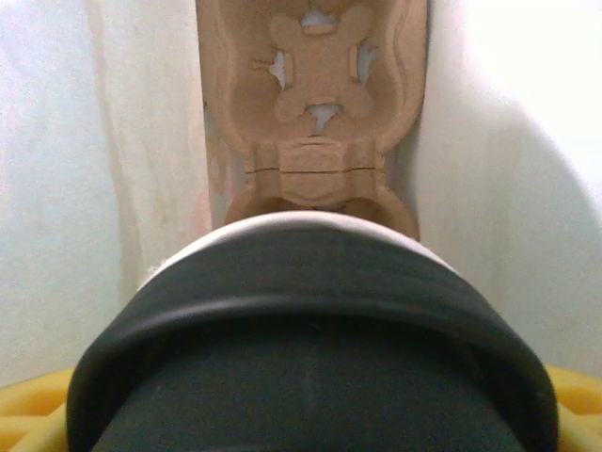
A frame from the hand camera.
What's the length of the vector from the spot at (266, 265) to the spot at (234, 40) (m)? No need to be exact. 0.15 meters
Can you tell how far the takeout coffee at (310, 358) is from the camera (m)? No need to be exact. 0.05 meters
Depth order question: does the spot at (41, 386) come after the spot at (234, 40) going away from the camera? Nope
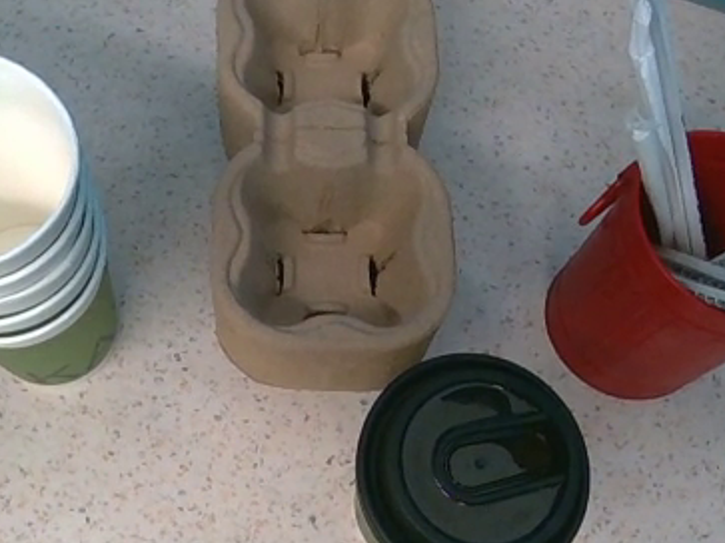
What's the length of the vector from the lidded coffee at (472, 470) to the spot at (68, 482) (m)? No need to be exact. 0.21 meters
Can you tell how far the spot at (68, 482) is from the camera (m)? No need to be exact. 0.38 meters
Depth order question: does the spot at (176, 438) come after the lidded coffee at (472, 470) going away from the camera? Yep
